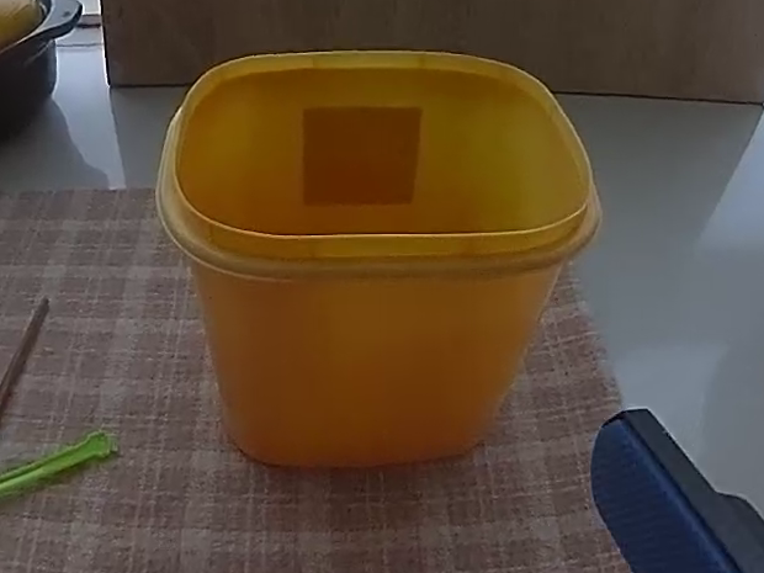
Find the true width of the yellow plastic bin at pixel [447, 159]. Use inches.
4.5 in
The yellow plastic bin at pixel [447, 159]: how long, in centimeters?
17.0 cm
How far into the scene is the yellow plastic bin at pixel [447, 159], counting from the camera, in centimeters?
32.4 cm
